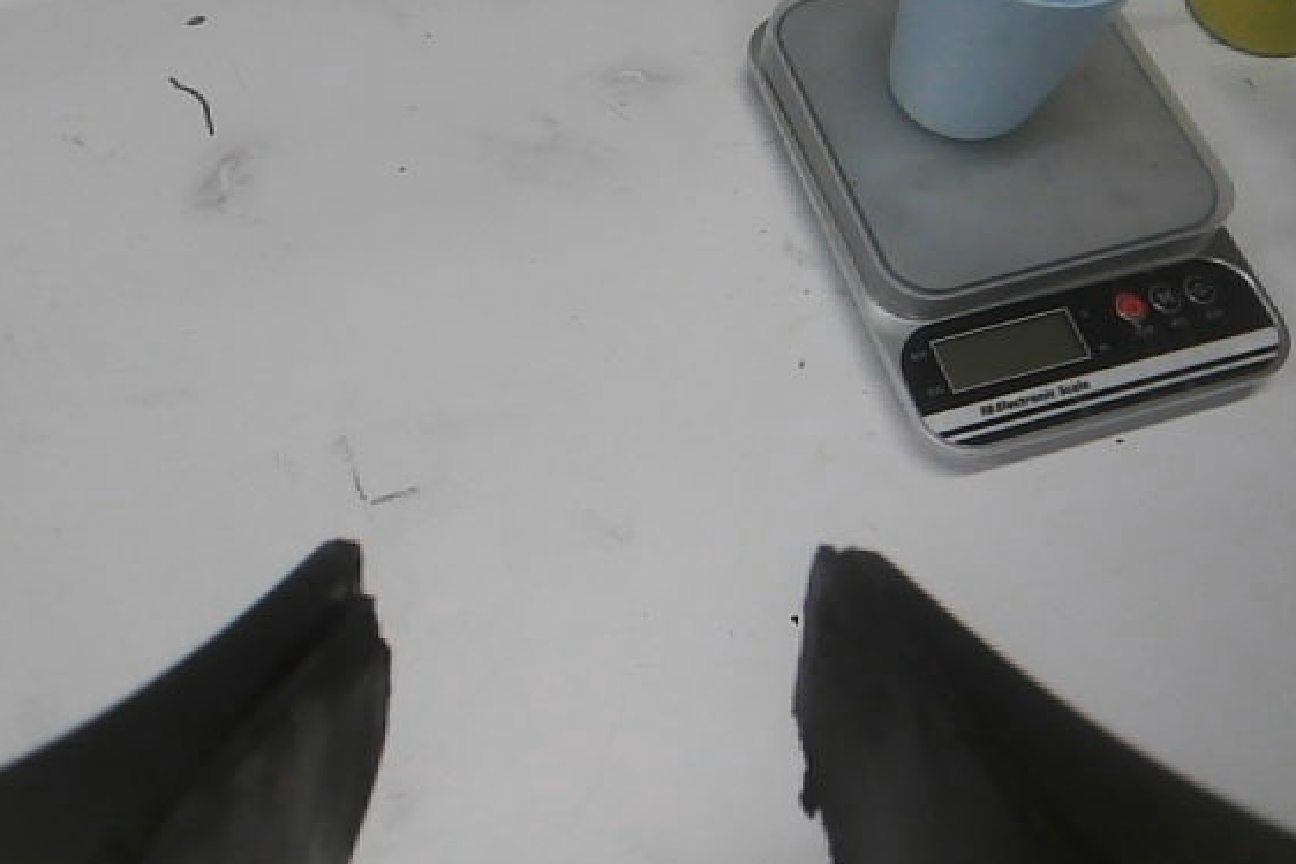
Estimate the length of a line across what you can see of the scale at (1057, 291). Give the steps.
Actual span ≈ 14.6 cm
Edges: (844, 271), (1185, 119)
Apparent span = √((1185 - 844)² + (271 - 119)²) = 373 px
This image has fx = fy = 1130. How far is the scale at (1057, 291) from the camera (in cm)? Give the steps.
Distance = focal length · actual span / apparent span = 1130 · 14.6 / 373 = 44.2 cm
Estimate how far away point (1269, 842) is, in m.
0.070
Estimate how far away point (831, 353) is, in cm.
42.3
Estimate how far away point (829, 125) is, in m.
0.424
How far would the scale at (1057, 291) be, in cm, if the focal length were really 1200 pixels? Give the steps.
Distance = focal length · actual span / apparent span = 1200 · 14.6 / 373 = 47.0 cm
